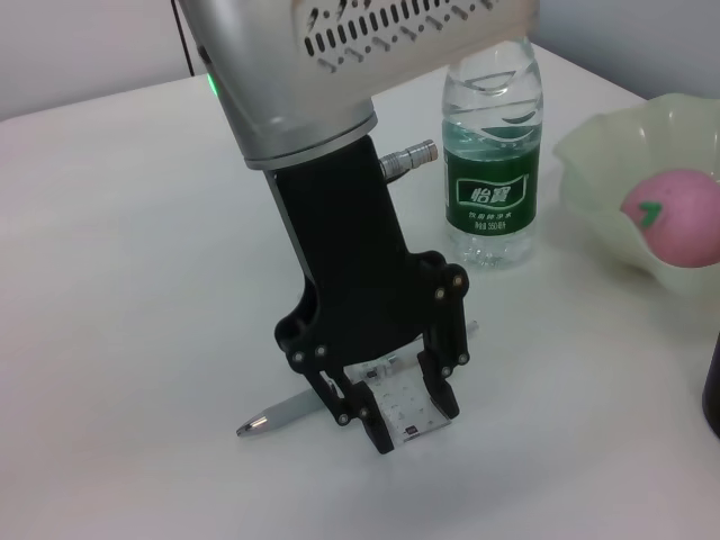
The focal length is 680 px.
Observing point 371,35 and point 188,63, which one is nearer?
point 371,35

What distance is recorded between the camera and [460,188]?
0.42 m

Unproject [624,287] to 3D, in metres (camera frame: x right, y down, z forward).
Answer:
(0.160, 0.010, 0.426)

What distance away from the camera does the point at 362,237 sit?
0.826 feet

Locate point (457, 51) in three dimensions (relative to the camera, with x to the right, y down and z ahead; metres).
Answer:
(0.029, -0.072, 0.224)

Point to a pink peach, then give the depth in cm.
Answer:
(674, 218), 39.7 cm

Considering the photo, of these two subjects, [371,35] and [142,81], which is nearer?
[371,35]

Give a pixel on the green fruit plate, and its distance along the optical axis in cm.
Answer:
[595,170], 47.5 cm

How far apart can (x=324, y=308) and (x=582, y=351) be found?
0.19 meters

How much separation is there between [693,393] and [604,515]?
0.304ft

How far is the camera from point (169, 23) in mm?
780

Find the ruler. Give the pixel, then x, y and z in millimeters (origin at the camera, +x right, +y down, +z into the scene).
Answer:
(406, 406), at (21, 72, 362)

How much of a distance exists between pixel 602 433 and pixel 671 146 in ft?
0.85

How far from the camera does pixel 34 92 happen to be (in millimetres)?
766

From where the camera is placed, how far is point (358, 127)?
22.8 cm

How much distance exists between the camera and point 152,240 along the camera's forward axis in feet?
1.73

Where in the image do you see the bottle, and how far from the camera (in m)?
(492, 170), 0.409 m

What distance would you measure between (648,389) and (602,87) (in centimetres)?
40.4

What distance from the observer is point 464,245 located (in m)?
0.45

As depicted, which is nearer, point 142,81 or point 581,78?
point 581,78

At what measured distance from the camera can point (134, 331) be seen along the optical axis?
17.31 inches
